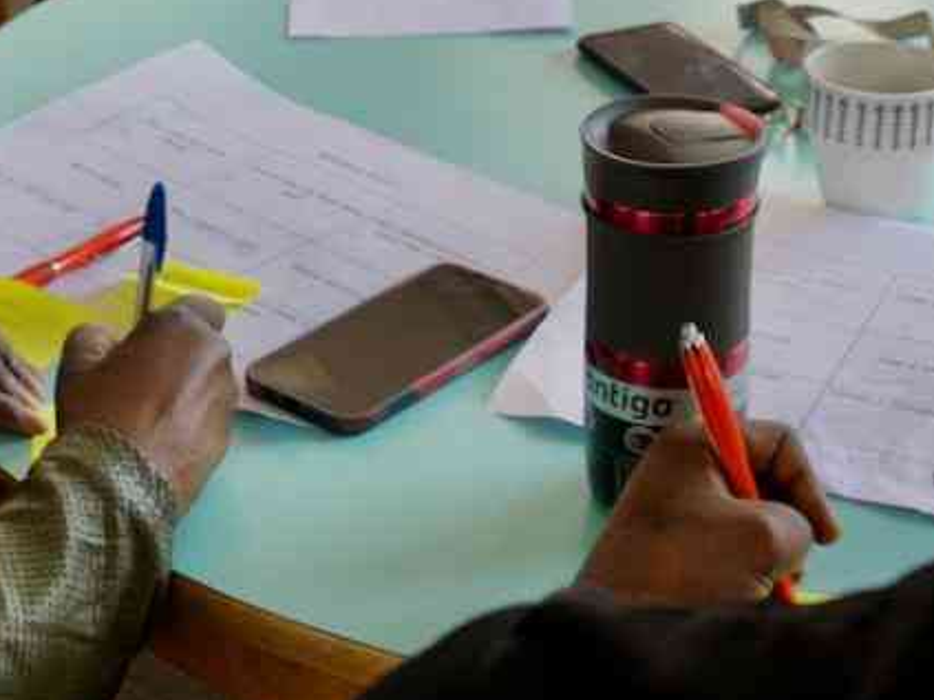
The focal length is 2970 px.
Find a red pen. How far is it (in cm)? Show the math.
Position in the image: (725, 433)
Opposite edges: (685, 327), (789, 603)
Size in pixels = sqrt((789 - 685)**2 + (603 - 327)**2) = 295 px
Actual size ~ 10.8 cm
Depth = focal length * actual size / size in pixels = 2970 * 10.8 / 295 = 108.7 cm
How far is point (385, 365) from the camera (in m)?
1.275
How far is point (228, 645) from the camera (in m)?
1.167
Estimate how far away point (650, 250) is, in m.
1.127
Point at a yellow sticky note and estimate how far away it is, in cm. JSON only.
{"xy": [62, 316], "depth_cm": 132.4}
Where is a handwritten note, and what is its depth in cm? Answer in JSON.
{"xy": [221, 195], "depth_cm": 142.5}
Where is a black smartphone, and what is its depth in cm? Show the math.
Position in the image: (394, 347)
Opposite edges: (255, 398), (537, 294)
Size in pixels = sqrt((537 - 255)**2 + (398 - 294)**2) = 301 px
Actual size ~ 13.0 cm
Depth = focal length * actual size / size in pixels = 2970 * 13.0 / 301 = 128.3 cm
